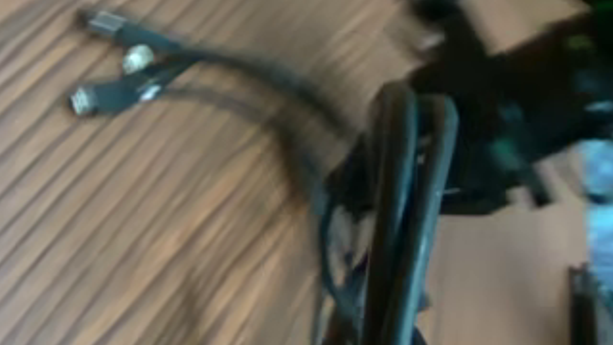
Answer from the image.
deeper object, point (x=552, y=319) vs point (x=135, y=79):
point (x=552, y=319)
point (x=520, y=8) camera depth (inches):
35.4
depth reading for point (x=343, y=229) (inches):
13.6
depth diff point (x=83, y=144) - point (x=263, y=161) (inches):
-3.0
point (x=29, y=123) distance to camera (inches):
8.8
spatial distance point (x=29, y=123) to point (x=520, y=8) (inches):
32.6
